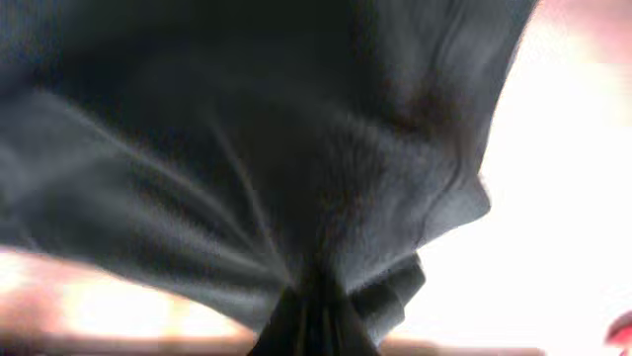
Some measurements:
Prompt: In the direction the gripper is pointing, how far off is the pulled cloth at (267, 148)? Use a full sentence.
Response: The forward offset of the pulled cloth at (267, 148) from the gripper's fingertips along the gripper's axis is 0.108m.

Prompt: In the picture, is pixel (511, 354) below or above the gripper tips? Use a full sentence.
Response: In the picture, pixel (511, 354) is below the gripper tips.

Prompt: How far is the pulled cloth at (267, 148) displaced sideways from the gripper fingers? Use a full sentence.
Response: The off-center distance of the pulled cloth at (267, 148) from the gripper centerline is 0.028m to the left.

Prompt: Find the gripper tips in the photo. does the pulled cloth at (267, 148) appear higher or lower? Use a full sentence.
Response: In the photo, the pulled cloth at (267, 148) appears higher than the gripper tips.

